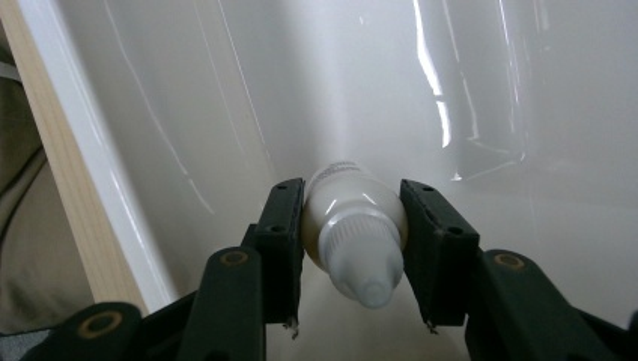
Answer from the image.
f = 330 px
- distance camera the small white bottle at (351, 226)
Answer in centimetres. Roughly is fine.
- 8 cm
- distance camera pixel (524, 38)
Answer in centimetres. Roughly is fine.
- 19 cm
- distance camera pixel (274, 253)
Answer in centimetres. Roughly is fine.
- 8 cm
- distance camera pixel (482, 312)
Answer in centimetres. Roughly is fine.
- 7 cm
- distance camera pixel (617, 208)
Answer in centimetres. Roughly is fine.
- 21 cm
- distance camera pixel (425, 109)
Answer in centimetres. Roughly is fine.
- 20 cm
